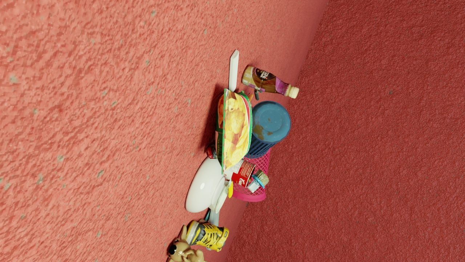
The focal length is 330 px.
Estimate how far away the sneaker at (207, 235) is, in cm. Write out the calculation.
Opposite edges: (187, 228), (227, 238)
Real span across the line of sight ≈ 14.1 cm
Span in the image = √((227 − 187)² + (238 − 228)²) = 41 px
Distance = focal length × real span ÷ span in the image = 330 × 14.1 ÷ 41 = 113.5 cm
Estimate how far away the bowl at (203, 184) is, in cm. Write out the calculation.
Opposite edges: (217, 158), (195, 212)
Real span across the line of sight ≈ 17.0 cm
Span in the image = √((217 − 195)² + (212 − 158)²) = 58 px
Distance = focal length × real span ÷ span in the image = 330 × 17.0 ÷ 58 = 96.7 cm
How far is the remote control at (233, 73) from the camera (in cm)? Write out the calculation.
Opposite edges: (235, 49), (231, 91)
Real span across the line of sight ≈ 10.5 cm
Span in the image = √((235 − 231)² + (91 − 49)²) = 42 px
Distance = focal length × real span ÷ span in the image = 330 × 10.5 ÷ 42 = 82.5 cm
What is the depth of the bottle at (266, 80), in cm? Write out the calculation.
Opposite edges: (242, 73), (298, 93)
Real span across the line of sight ≈ 17.1 cm
Span in the image = √((298 − 242)² + (93 − 73)²) = 59 px
Distance = focal length × real span ÷ span in the image = 330 × 17.1 ÷ 59 = 95.6 cm
